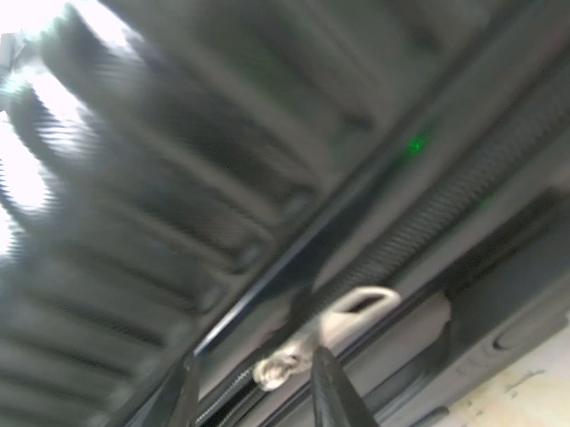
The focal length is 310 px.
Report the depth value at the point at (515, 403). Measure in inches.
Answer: 6.3in
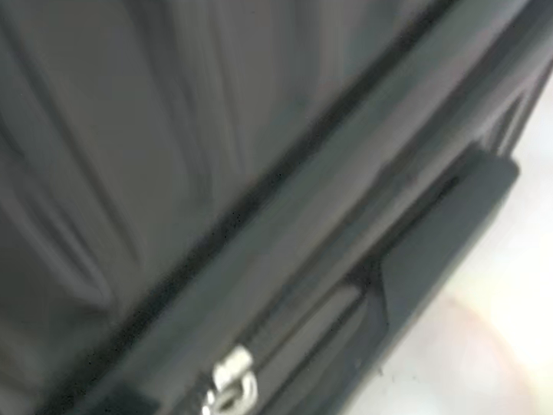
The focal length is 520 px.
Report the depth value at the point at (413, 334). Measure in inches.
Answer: 8.5in
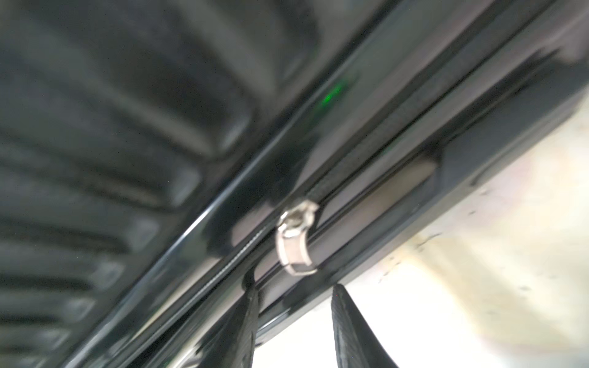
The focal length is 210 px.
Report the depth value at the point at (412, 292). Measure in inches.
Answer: 5.4in
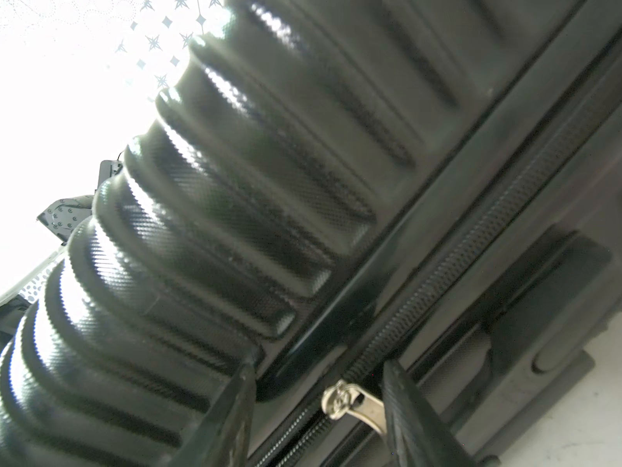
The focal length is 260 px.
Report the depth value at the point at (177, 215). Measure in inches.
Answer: 2.9in
